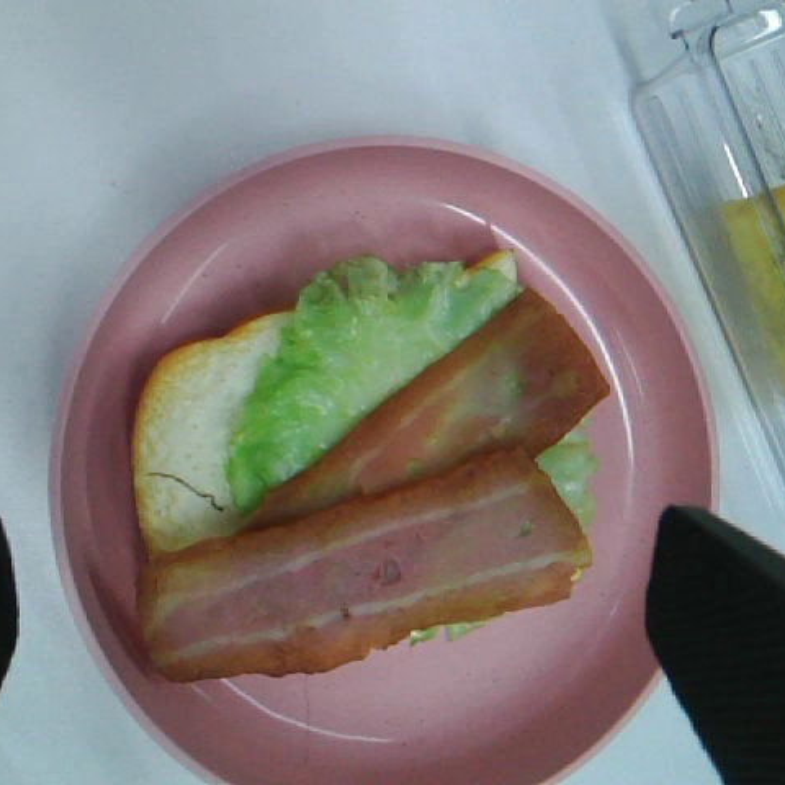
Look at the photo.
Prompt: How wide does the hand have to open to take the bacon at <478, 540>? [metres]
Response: It's about 0.044 metres across.

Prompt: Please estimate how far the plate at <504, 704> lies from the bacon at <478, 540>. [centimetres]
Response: Somewhere around 6.6 centimetres.

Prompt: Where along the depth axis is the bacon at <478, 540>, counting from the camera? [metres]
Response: It's roughly 0.244 metres from the lens.

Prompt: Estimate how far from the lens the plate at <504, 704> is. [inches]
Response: Maybe 10.6 inches.

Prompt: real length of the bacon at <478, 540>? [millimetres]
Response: It's 132 millimetres long.

